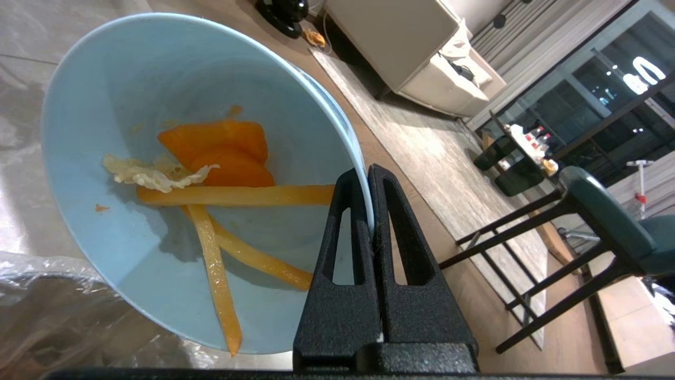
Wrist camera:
### checking depth order, the surface at (x=453, y=76) or the surface at (x=301, y=30) nearer the camera?
Options: the surface at (x=453, y=76) | the surface at (x=301, y=30)
the surface at (x=301, y=30)

### How far is the surface at (x=26, y=271) from where the picture was taken?
Options: 14 cm | 8 cm | 24 cm
24 cm

### For the log: distance between the surface at (x=374, y=38) and the surface at (x=26, y=271)?
Options: 56 cm | 135 cm | 209 cm | 87 cm
209 cm

### What's the camera's distance to the surface at (x=374, y=38)?
Options: 204 cm | 104 cm
204 cm

### Can you measure the surface at (x=313, y=69) to the surface at (x=453, y=76)?
Options: 129 cm | 75 cm
129 cm

